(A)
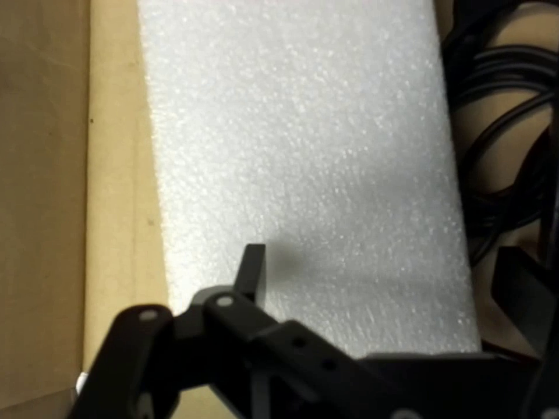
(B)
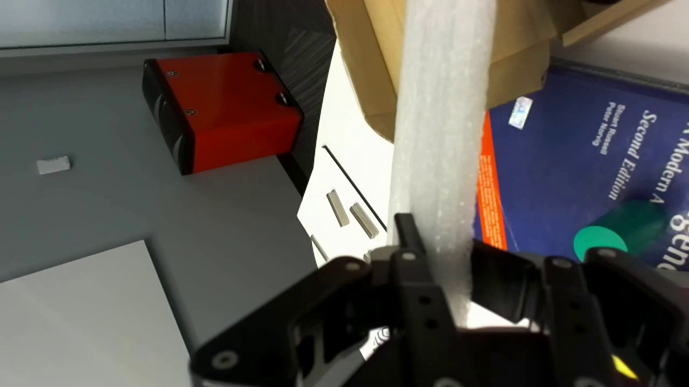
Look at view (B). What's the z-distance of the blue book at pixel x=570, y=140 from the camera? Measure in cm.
29.2
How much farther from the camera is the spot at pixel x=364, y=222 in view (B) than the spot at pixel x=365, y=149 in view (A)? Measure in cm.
44.7
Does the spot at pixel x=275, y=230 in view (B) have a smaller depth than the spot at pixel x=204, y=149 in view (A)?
nope
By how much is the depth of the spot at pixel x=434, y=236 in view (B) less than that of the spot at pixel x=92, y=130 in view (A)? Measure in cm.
5.4
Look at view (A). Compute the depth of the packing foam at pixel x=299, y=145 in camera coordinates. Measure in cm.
16.0
